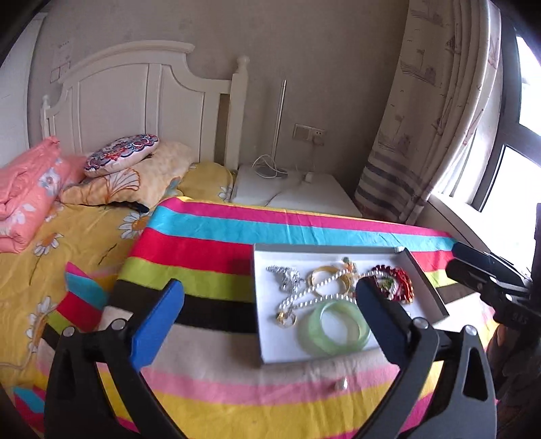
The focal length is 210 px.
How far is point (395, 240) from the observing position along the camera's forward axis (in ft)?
1.33

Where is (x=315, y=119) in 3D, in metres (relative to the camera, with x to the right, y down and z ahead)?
(0.233, -0.516, 0.941)

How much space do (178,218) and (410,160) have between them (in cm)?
87.5

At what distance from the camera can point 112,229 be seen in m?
0.52

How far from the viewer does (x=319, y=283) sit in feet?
0.90

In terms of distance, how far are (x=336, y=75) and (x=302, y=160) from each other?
0.49 m

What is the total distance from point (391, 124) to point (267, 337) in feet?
2.93

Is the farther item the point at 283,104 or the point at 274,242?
the point at 283,104

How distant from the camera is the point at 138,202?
608 mm

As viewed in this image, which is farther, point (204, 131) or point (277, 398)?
point (204, 131)

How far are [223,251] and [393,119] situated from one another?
842mm

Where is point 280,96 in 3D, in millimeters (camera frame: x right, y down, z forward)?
(49, -588, 848)

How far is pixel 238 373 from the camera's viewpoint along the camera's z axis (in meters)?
0.17

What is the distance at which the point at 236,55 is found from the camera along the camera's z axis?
0.74 m

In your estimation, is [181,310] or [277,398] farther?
[181,310]

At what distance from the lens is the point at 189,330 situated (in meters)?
0.20

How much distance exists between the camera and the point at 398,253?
0.34m

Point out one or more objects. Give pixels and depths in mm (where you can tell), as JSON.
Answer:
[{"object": "white wooden headboard", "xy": [135, 98], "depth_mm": 760}, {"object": "yellow flowered sheet", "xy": [51, 243]}, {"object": "dark-framed window", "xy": [514, 145]}]
